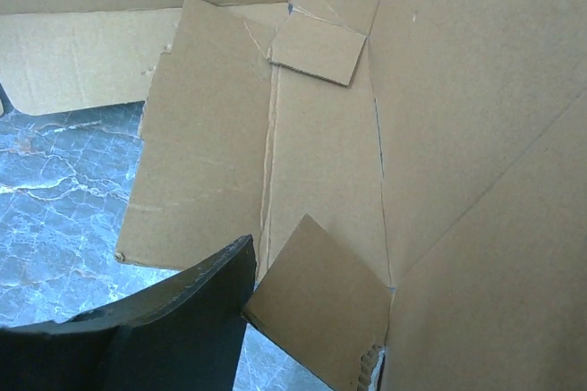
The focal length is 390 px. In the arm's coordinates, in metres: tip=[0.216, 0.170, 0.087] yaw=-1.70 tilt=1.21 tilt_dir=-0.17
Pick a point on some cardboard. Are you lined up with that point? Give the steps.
Cardboard: pixel (318, 46)
Spot straight below the gripper: (340, 254)
Offset right in the picture ~ -0.013 m
Offset up in the picture ~ 0.145 m
Picture right, in the arm's axes = (cos(yaw), sin(yaw)) = (cos(-1.70), sin(-1.70)) = (-0.129, -0.992)
Picture up, in the arm's axes = (-sin(yaw), cos(yaw)) = (0.992, -0.129)
Move = offset right * picture right + offset up * picture up = -0.013 * (-0.129, -0.992) + 0.145 * (0.992, -0.129) = (0.146, -0.006) m
Target = tip + move = (0.216, 0.170) + (0.146, -0.006) = (0.362, 0.164) m
Distance to move = sqrt(0.146**2 + (-0.006)**2) = 0.146 m
Lined up (within 0.02 m)? 0.146 >= 0.02, so no
